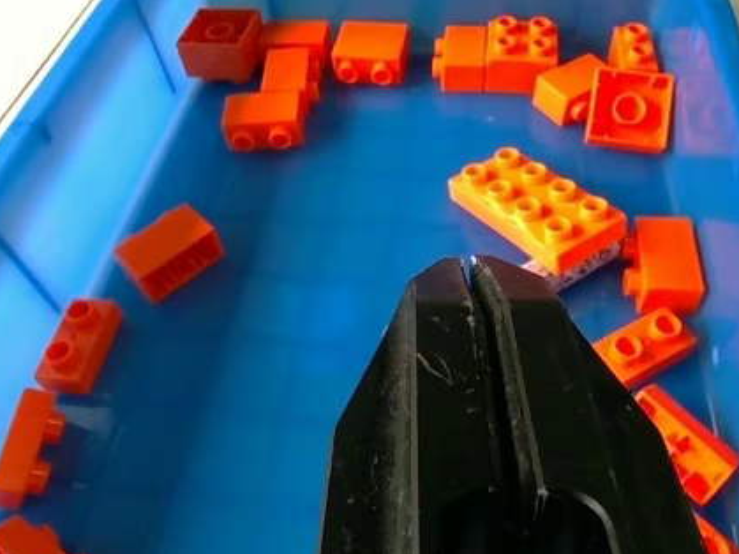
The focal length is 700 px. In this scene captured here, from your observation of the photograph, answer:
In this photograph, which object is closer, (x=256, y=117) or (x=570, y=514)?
(x=570, y=514)

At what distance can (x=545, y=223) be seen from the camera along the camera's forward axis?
0.721 ft

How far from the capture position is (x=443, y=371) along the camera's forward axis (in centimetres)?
6.8

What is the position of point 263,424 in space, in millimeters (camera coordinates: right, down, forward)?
(-32, 44, 214)

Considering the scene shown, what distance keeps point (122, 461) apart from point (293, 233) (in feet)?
0.309

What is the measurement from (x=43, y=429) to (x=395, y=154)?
0.508ft

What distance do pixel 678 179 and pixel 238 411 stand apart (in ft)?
0.560

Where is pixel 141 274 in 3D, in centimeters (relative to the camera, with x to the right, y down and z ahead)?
(-7.5, -0.1, 23.4)

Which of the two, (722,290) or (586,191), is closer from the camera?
(722,290)

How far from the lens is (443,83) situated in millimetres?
291

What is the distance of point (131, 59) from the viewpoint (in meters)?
0.269

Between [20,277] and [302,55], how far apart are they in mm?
143

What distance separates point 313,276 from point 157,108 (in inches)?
4.16

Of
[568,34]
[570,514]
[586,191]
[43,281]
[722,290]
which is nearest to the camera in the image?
[570,514]

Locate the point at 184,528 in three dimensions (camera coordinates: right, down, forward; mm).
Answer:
(-50, 68, 197)

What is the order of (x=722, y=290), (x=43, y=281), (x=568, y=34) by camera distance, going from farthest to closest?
(x=568, y=34), (x=43, y=281), (x=722, y=290)

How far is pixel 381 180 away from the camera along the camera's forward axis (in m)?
0.268

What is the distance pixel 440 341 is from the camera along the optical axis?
0.071 metres

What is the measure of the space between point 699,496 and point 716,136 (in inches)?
4.20

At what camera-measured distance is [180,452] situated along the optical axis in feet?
0.692

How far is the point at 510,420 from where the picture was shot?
6.3 cm

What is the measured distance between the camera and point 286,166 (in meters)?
0.277

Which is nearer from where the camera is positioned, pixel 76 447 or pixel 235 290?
pixel 76 447
